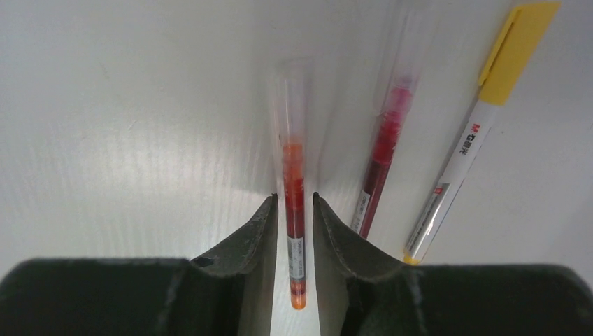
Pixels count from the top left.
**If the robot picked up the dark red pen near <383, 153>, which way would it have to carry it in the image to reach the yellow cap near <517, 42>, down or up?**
Up.

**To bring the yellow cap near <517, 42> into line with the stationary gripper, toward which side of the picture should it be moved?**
Left.

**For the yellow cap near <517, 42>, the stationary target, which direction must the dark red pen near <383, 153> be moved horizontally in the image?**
Right.

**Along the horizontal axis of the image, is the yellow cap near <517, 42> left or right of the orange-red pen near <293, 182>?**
Right.

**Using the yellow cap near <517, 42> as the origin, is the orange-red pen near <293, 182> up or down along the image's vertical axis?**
Down.

